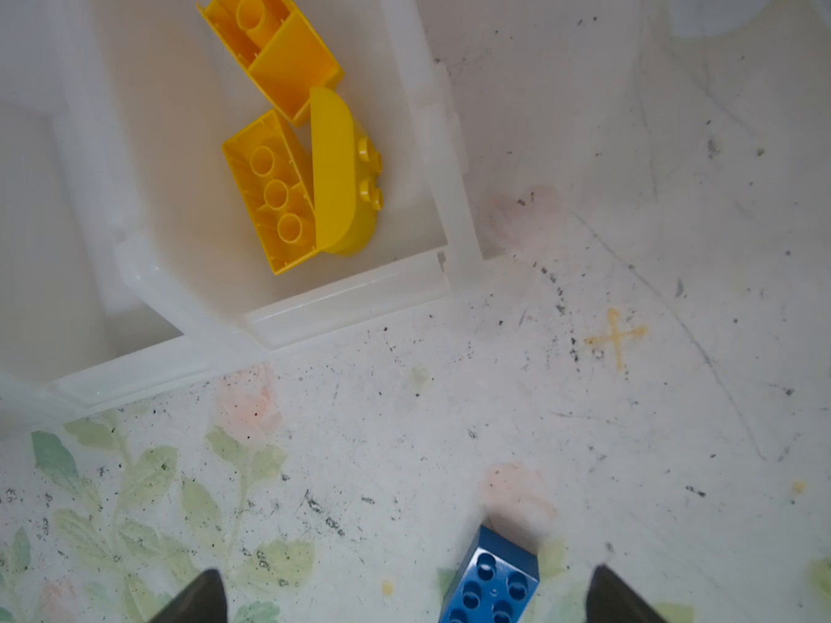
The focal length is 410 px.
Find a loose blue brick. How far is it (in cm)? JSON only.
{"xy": [490, 590], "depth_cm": 19.7}
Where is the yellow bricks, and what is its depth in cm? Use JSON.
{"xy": [299, 179], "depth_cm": 19.9}
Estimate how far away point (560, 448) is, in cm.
20.0
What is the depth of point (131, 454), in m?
0.267
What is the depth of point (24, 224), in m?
0.222
